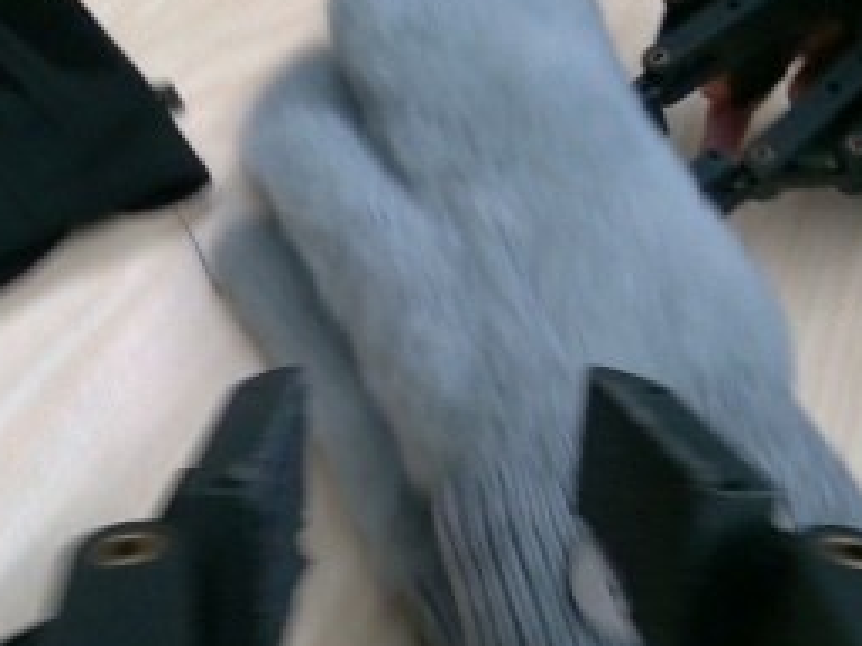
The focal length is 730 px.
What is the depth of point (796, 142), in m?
0.19
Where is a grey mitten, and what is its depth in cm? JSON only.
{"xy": [520, 254], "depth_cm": 14.1}
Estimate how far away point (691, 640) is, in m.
0.07
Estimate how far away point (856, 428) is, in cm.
24.0
